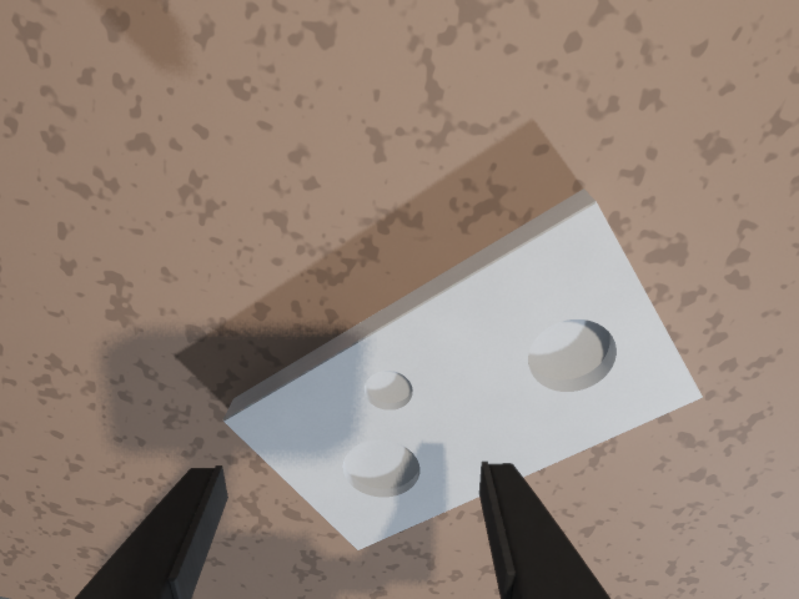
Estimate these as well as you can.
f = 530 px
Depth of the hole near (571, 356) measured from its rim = 0.007 m
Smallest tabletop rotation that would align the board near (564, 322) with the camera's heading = 51°
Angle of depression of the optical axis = 63°
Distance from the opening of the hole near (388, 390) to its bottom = 0.004 m
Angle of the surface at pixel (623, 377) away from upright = 90°
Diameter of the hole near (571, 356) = 0.028 m
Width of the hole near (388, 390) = 0.016 m
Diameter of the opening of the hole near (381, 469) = 0.028 m
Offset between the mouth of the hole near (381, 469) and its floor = 0.004 m
